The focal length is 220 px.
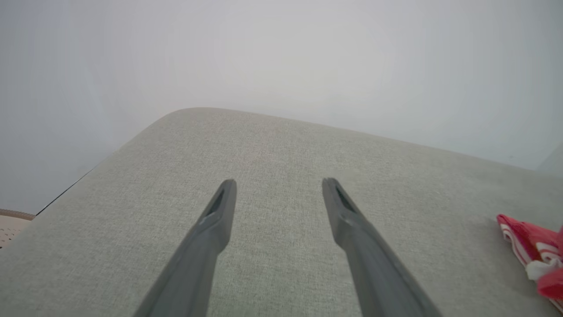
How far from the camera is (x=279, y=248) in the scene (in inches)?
7.75

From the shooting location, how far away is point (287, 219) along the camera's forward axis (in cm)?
22.4

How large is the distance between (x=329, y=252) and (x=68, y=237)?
240 millimetres

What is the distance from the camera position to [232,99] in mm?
578

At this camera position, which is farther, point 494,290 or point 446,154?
point 446,154

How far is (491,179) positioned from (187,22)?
2.148 ft

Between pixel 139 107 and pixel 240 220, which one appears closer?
pixel 240 220

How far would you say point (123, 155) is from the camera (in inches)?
11.48

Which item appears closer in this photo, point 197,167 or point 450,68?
point 197,167

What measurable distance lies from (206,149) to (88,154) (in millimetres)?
613

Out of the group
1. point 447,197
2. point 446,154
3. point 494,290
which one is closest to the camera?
point 494,290

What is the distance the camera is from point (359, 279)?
0.212 feet

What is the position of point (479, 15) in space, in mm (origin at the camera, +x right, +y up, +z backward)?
(424, 292, -430)

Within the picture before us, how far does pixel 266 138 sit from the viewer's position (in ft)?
1.168

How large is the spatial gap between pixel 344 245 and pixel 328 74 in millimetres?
507

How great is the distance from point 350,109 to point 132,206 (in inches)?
20.05

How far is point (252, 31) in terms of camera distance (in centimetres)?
48.4

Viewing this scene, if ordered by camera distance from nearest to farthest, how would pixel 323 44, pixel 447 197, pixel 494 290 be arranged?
pixel 494 290
pixel 447 197
pixel 323 44

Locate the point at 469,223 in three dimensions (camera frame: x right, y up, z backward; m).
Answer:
(0.220, -0.082, -0.241)

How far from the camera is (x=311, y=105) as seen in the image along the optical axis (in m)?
0.566

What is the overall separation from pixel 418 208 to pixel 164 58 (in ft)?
2.009

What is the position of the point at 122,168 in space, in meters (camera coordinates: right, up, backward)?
(-0.199, -0.021, -0.269)

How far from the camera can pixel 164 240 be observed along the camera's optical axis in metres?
0.193
